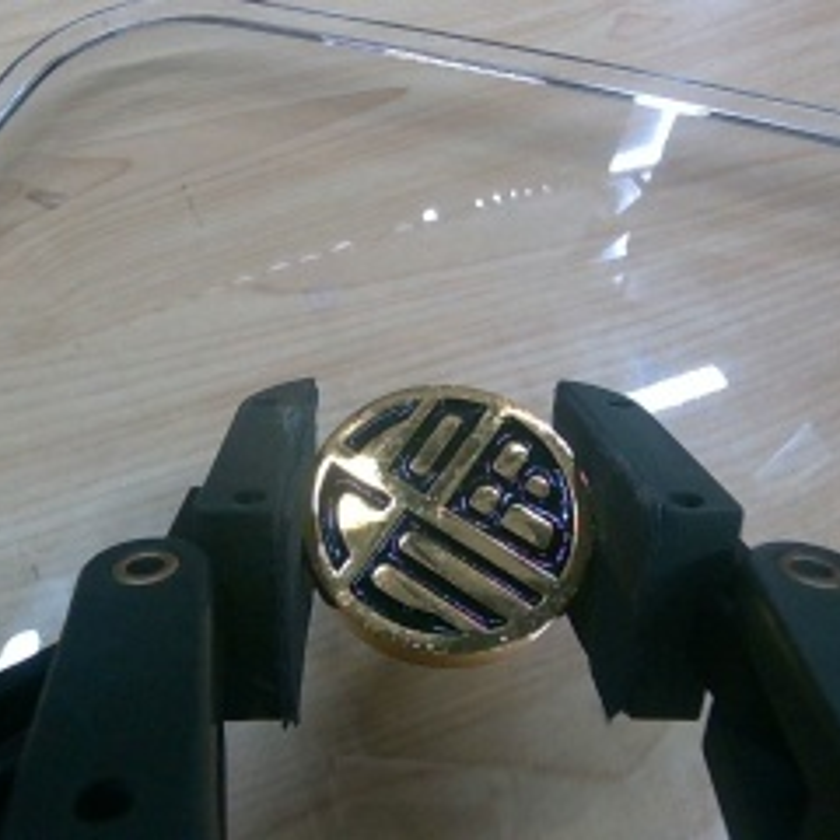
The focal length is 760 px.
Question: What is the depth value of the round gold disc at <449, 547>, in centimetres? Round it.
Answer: 8 cm.

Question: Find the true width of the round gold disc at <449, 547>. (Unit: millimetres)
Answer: 31 mm.

